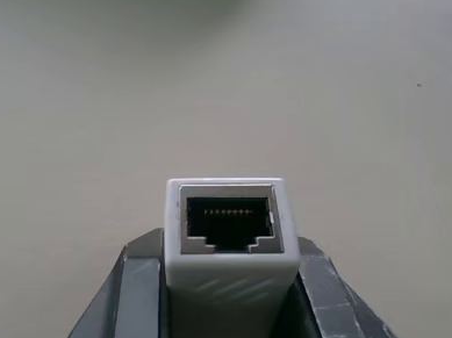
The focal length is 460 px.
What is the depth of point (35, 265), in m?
0.11
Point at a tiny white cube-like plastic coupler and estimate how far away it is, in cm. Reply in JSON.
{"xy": [230, 235], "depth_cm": 8.1}
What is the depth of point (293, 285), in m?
0.07
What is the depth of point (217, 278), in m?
0.07
